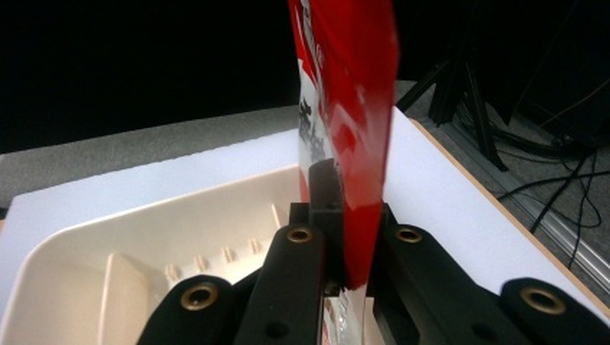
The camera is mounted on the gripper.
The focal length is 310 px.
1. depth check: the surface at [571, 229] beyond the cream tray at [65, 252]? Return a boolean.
true
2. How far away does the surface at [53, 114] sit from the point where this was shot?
117.2 cm
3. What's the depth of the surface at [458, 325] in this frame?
4.8 cm
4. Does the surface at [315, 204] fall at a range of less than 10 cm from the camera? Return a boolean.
true
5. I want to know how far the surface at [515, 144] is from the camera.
127.4 cm
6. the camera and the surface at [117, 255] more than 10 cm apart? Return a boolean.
true
